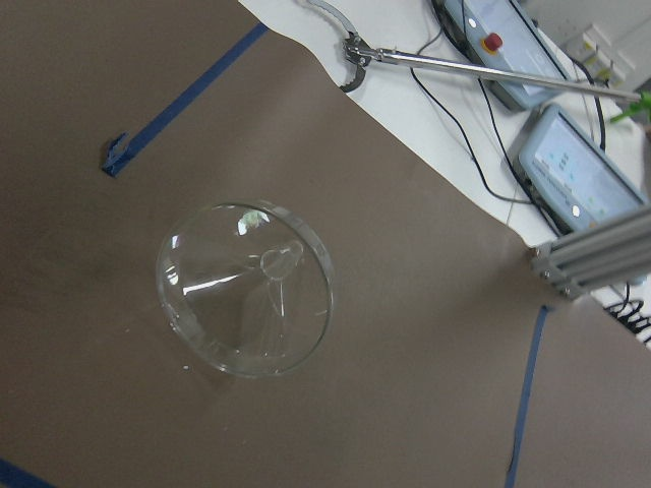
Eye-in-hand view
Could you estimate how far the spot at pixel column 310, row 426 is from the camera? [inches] 12.7 in
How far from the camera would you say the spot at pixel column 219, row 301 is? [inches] 12.6 in
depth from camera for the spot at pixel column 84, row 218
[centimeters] 29.5 cm
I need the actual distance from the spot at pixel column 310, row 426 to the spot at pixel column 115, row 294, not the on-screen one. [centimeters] 15.4 cm
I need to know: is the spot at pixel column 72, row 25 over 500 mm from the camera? no
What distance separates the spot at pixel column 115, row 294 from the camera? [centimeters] 28.9 cm
